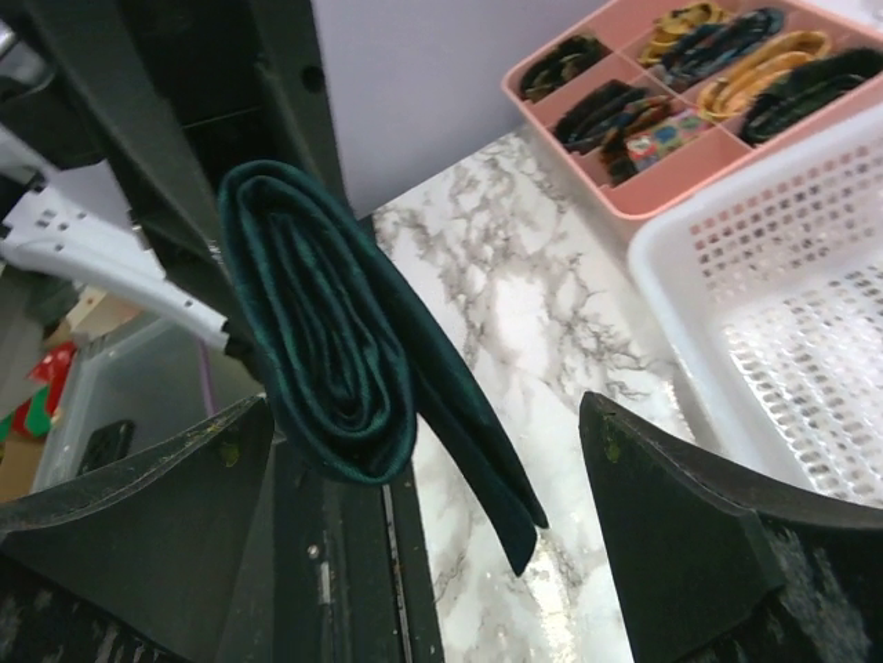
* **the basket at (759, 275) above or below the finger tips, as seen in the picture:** above
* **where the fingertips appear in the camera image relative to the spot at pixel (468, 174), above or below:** below
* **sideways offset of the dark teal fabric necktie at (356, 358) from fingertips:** 1.8 cm left
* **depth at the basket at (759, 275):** 41.7 cm
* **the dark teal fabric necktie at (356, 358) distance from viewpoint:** 14.9 cm
